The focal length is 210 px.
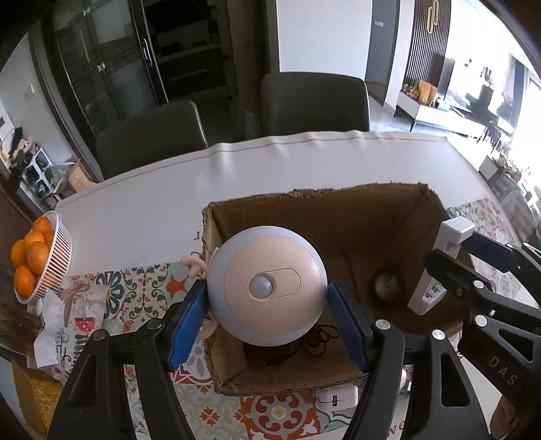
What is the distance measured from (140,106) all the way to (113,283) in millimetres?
1336

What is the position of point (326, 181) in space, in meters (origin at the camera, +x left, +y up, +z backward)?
(-0.116, 0.096, -0.395)

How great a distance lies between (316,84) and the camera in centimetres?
54.0

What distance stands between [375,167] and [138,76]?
56.03 inches

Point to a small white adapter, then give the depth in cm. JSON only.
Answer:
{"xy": [336, 399], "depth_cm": 16.3}

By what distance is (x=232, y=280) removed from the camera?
102mm

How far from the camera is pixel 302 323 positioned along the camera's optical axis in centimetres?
10.3

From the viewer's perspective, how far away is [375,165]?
1.378ft

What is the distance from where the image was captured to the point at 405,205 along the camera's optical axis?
0.197 meters

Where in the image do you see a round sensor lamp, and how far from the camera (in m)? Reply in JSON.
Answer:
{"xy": [267, 284], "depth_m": 0.103}

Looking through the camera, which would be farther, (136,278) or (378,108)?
(378,108)

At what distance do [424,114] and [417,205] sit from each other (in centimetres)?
252.5

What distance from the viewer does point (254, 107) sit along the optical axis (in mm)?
1347

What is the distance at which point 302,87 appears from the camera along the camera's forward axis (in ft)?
1.788

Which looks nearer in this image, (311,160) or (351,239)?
(351,239)

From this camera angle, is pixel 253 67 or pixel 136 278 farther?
pixel 253 67

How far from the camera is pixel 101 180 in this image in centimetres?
131.1

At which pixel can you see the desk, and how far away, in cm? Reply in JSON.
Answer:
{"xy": [142, 210], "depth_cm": 38.4}

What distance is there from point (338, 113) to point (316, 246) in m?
0.563

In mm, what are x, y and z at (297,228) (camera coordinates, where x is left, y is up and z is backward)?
(-29, 2, -212)
